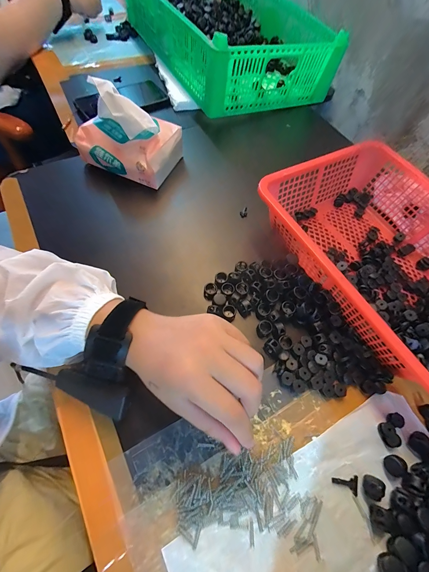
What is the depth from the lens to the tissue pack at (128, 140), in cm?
37.5
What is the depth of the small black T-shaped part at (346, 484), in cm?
23.2
